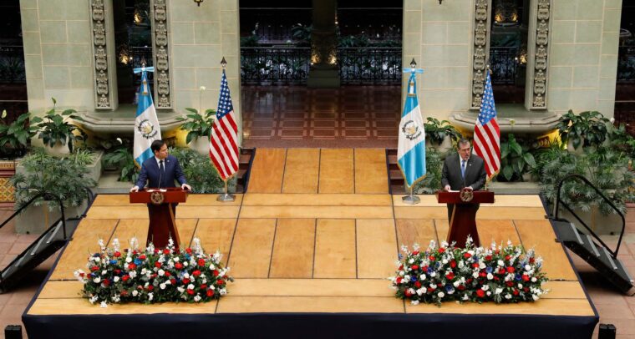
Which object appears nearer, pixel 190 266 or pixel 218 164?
pixel 190 266

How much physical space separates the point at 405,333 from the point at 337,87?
41.6ft

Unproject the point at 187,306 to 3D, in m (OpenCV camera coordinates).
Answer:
(-1.61, 1.70, 12.27)

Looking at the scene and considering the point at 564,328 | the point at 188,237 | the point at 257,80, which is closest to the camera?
the point at 564,328

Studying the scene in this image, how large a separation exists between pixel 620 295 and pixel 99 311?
290 inches

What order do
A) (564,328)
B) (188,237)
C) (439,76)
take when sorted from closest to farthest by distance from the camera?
(564,328) < (188,237) < (439,76)

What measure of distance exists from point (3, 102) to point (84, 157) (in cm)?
375

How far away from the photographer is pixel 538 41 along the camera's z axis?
56.3ft

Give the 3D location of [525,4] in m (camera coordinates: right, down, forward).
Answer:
(4.42, -3.50, 21.02)

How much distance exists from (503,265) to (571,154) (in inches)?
212

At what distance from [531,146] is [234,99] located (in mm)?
5367

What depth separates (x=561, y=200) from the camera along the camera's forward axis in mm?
16375

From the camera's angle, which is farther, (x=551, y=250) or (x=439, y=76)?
(x=439, y=76)

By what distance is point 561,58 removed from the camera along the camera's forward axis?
1733 cm

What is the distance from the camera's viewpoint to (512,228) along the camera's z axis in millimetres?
14789

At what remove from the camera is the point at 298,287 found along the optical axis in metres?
12.9

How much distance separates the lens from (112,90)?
693 inches

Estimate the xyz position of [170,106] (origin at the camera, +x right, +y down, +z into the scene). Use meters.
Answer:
(-2.63, -1.12, 17.66)

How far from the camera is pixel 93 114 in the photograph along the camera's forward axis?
17.6 meters

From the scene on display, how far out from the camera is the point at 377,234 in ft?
48.1

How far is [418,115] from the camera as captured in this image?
51.5 feet

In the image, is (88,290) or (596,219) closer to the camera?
(88,290)

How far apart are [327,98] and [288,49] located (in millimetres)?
2830
